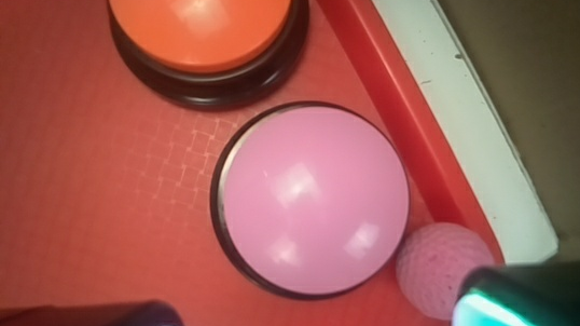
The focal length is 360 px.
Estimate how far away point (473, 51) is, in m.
0.178
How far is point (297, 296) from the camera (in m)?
0.139
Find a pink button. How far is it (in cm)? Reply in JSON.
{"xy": [312, 200], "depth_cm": 13.0}
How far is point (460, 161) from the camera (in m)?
0.181
